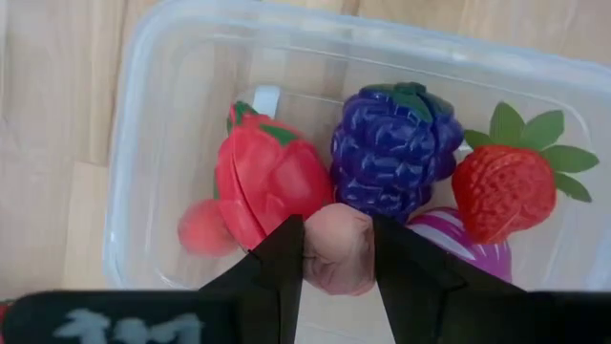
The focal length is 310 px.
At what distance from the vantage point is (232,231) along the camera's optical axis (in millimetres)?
124

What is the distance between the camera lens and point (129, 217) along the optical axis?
17.2 cm

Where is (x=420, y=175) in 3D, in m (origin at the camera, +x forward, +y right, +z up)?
(0.107, 0.039, 0.000)

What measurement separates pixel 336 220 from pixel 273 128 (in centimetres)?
4.5

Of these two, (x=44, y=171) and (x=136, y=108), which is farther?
(x=44, y=171)

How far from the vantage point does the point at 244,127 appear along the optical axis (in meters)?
0.118

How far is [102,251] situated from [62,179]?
4.7cm

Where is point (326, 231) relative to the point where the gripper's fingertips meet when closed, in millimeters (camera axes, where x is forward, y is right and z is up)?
(-13, -5, 1)

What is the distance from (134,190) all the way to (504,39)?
20.2 cm

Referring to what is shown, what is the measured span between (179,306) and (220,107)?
13.7 centimetres

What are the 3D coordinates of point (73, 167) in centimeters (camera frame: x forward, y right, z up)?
(17.3, -13.3, 0.4)

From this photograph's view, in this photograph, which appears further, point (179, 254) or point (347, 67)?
point (179, 254)

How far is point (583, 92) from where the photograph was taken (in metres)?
0.138

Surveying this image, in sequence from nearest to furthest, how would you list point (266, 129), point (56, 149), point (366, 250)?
1. point (366, 250)
2. point (266, 129)
3. point (56, 149)

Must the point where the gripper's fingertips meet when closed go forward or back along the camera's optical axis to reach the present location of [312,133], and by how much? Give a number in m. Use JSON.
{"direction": "forward", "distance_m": 0.045}

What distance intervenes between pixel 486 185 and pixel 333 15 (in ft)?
0.339

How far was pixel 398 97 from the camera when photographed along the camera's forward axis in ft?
0.349

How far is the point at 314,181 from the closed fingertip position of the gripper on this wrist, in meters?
0.020

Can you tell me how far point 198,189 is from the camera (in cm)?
16.5

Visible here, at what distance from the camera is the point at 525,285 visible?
15.1cm

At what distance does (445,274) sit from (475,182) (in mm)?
51

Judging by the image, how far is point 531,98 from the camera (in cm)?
14.1

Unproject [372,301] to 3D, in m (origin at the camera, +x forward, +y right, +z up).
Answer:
(0.160, 0.034, -0.066)

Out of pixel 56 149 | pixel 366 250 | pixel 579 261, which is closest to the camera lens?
pixel 366 250

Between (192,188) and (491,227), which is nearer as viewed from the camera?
(491,227)

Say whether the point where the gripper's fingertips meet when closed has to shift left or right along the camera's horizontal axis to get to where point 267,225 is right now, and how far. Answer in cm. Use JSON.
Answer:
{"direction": "left", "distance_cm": 2.5}

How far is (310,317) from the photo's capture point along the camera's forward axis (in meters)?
0.165
